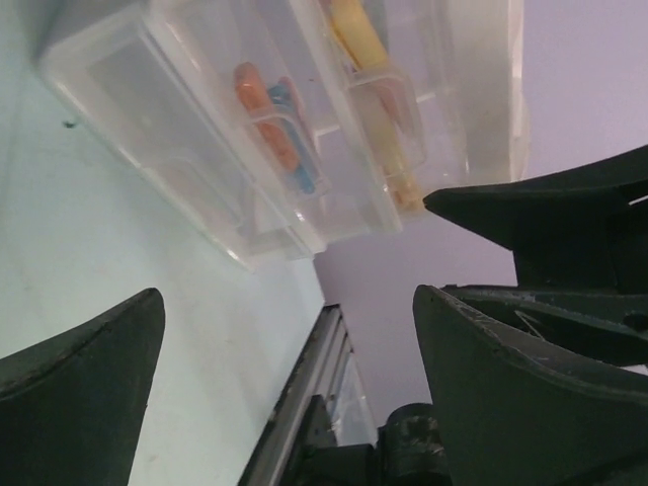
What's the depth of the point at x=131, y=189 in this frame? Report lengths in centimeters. 25.8 cm
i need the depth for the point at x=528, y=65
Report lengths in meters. 0.556 m
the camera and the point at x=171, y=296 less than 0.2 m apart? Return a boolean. False
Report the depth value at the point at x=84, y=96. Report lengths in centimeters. 22.5 cm
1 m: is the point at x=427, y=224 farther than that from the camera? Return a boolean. False
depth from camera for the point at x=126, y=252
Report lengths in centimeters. 24.0 cm
